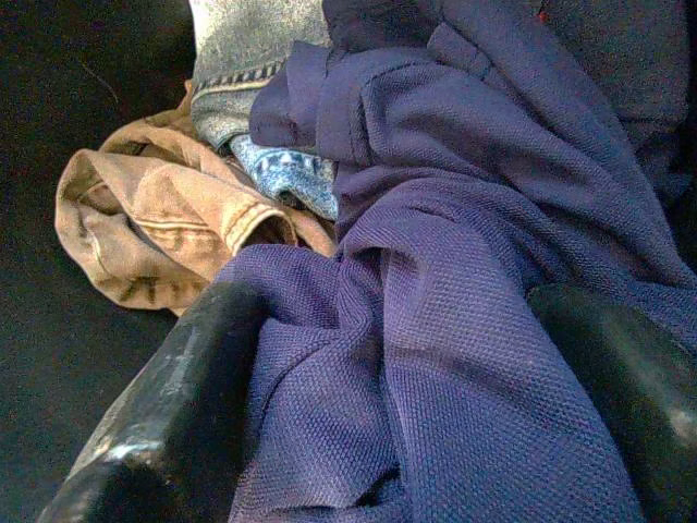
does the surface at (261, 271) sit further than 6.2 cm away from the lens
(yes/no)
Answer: Yes
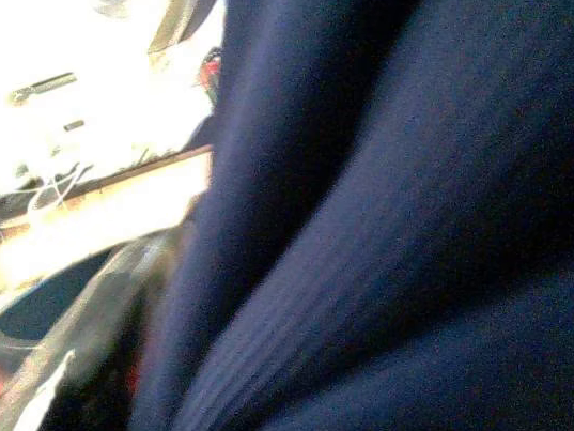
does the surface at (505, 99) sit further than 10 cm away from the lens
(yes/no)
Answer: No
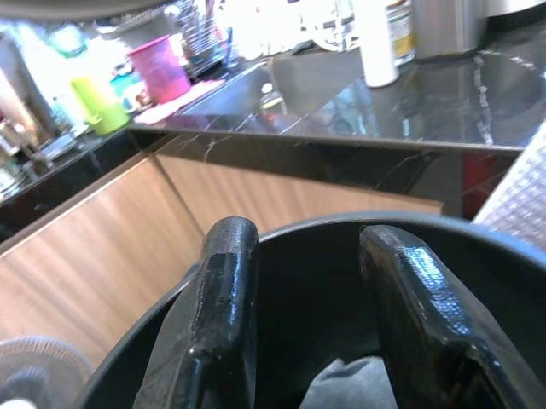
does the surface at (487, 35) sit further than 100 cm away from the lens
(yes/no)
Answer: No
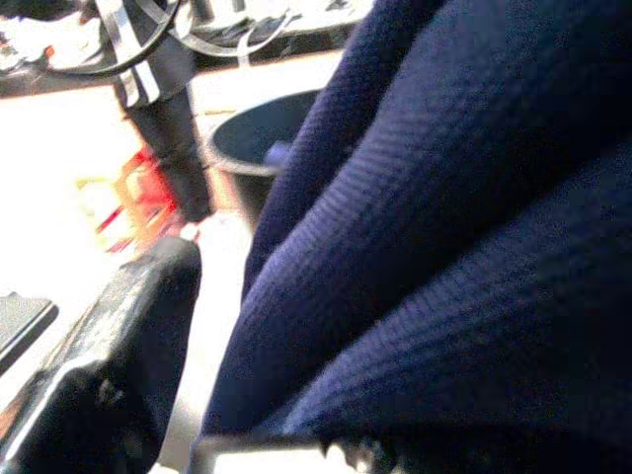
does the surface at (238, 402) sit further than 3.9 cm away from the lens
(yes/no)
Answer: Yes
